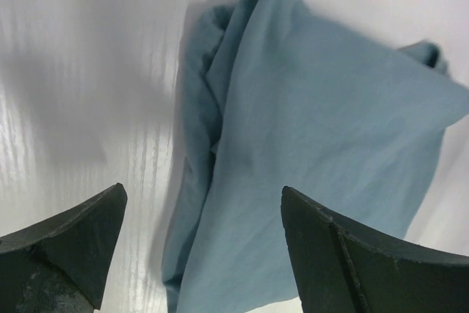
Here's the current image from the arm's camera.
<question>How much does the wrist need to advance for the fingertips to be even with the cloth at [319, 110]?</question>
<answer>7.0 cm along the approach axis.</answer>
<question>Is my end effector aligned on the cloth at [319, 110] inside 4 cm?</question>
<answer>no</answer>
